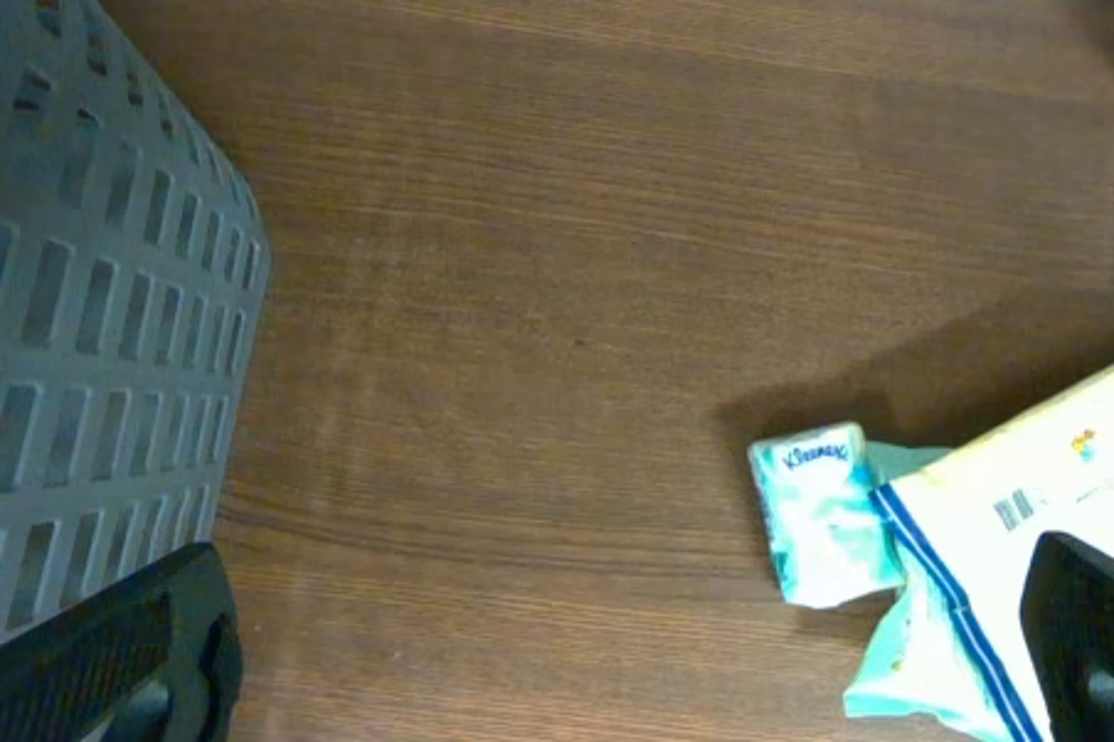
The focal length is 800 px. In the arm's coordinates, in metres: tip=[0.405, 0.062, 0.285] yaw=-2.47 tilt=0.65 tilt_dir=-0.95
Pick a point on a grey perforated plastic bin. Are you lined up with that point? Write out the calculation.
Grey perforated plastic bin: at (57, 250)
Spot straight below the gripper: (606, 487)
Offset right in the picture ≈ -0.147 m
Offset up in the picture ≈ 0.066 m
Picture right, in the arm's axes = (cos(yaw), sin(yaw)) = (cos(-2.47), sin(-2.47)) = (-0.783, -0.622)
Picture up, in the arm's axes = (-sin(yaw), cos(yaw)) = (0.622, -0.783)
Move = offset right · picture right + offset up · picture up = -0.147 · (-0.783, -0.622) + 0.066 · (0.622, -0.783) = (0.156, 0.040) m
New position = tip + move = (0.405, 0.062) + (0.156, 0.040) = (0.561, 0.102) m
Length of the move = √(0.156² + 0.040²) = 0.161 m
Lined up (within 0.02 m)? 0.161 ≥ 0.02, so no
